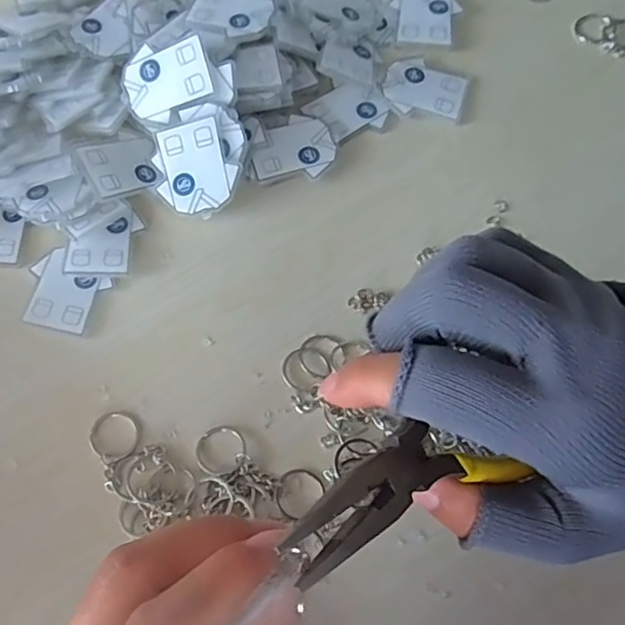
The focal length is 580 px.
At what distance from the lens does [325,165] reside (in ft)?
1.135

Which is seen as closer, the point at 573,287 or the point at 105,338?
the point at 573,287

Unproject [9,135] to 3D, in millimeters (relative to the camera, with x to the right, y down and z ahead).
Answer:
(-179, -104, 332)

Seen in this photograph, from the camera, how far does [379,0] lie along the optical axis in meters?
0.410

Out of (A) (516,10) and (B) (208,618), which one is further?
(A) (516,10)

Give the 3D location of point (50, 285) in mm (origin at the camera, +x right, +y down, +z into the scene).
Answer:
(-144, -15, 308)

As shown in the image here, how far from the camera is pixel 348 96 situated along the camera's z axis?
0.370m

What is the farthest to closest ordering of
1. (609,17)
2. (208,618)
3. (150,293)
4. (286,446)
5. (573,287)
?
(609,17) > (150,293) > (286,446) > (573,287) > (208,618)

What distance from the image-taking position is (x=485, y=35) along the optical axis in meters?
0.402

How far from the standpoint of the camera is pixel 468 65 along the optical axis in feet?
1.284

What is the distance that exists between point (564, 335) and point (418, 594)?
15.4cm

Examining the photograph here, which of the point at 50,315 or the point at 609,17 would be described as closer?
the point at 50,315

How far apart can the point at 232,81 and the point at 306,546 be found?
0.889ft

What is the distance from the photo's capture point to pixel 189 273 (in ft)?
1.046

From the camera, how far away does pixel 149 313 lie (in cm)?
30.9

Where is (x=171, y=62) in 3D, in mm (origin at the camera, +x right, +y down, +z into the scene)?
(-81, -142, 334)

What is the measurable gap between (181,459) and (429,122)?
0.248 metres

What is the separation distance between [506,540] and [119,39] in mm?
353

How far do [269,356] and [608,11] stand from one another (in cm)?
33.3

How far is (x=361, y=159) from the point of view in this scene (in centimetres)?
35.7

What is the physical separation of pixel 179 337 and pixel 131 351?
26mm

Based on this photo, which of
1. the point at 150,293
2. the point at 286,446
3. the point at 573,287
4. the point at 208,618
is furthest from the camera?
the point at 150,293

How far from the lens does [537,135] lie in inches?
15.02
